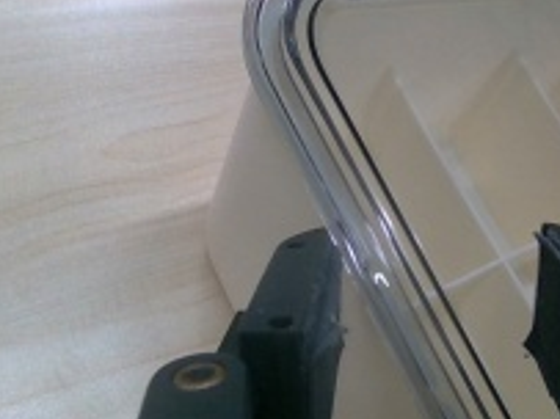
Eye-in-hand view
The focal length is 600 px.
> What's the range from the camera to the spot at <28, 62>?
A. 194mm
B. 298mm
A. 194mm
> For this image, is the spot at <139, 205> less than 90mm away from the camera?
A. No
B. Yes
A. No
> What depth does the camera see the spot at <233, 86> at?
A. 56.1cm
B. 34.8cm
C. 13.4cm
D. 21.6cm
D. 21.6cm
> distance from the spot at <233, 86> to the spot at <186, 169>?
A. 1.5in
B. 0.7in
A. 1.5in
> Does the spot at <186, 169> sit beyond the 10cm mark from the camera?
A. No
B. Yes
B. Yes
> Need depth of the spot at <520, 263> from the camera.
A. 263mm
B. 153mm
B. 153mm
